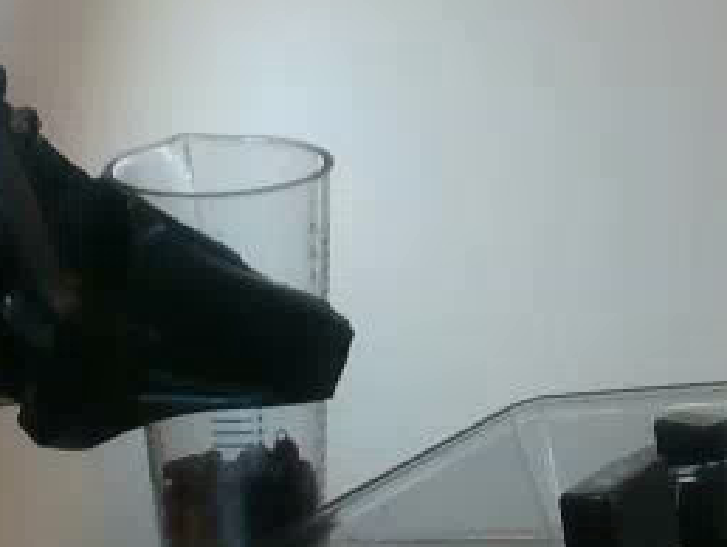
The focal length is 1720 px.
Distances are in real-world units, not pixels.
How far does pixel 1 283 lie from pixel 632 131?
93.2 cm

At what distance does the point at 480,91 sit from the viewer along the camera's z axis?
4.256ft

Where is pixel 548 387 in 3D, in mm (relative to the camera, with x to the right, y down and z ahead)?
(139, 86, 1288)

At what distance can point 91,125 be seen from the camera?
146.9 centimetres

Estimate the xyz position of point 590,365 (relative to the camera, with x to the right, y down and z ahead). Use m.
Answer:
(0.168, 0.068, 1.270)

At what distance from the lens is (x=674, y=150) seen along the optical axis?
123.1cm

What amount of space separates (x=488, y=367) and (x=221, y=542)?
35.33 inches

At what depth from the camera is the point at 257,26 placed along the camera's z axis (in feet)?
4.546

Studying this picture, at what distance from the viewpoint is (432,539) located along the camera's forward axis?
388 mm

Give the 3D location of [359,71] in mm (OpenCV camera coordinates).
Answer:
(-3, -155, 1344)

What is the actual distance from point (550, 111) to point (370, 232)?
17.6cm

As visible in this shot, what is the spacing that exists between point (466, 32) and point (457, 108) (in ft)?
0.185

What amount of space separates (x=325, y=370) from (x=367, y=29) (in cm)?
96.1

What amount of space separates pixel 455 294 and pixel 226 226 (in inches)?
36.06

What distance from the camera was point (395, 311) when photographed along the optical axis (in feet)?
4.413

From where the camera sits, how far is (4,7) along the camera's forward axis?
4.925ft

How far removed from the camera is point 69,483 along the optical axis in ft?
4.990

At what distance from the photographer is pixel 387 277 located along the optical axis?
4.413 ft
